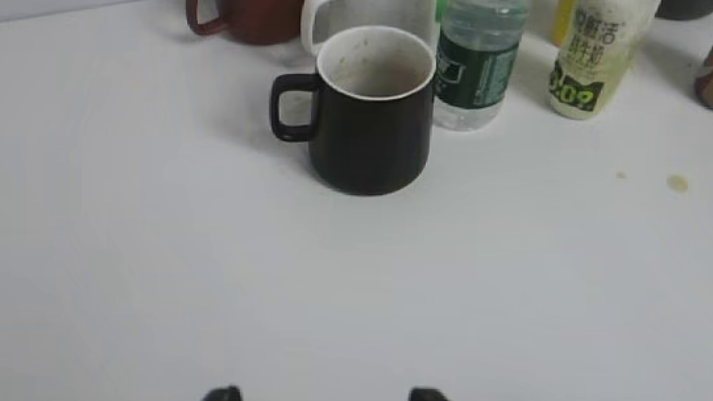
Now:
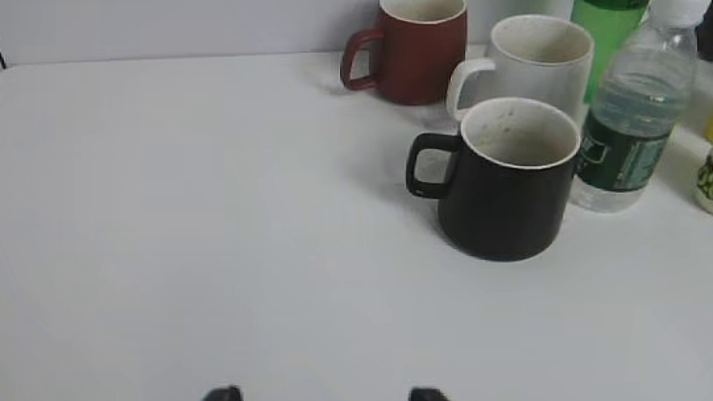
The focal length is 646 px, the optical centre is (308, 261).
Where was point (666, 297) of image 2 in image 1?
[534, 205]
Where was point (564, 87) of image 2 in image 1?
[415, 9]
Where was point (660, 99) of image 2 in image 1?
[505, 11]
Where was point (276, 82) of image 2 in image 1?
[118, 36]
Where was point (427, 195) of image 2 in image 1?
[296, 139]
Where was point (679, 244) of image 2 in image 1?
[540, 151]
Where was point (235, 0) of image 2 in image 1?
out of view
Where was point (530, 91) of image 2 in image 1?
[382, 17]
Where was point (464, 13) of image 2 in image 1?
out of view
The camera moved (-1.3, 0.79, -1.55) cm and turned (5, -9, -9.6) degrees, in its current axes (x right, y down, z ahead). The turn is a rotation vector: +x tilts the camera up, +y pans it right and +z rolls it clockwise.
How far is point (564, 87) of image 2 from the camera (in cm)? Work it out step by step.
Same point in image 1: (415, 9)
Lens distortion: small
Corrected for the turn = (415, 9) rotated by (-5, 9, 9.6) degrees = (555, 92)
Disparity in x = 555 - 564 = -9 px, too small to triangulate
Depth by eye ≈ 52.2 cm
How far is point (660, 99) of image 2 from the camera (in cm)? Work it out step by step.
Same point in image 1: (505, 11)
Lens distortion: small
Corrected for the turn = (505, 11) rotated by (-5, 9, 9.6) degrees = (652, 105)
Disparity in x = 652 - 660 = -8 px, too small to triangulate
Depth by eye ≈ 44.2 cm
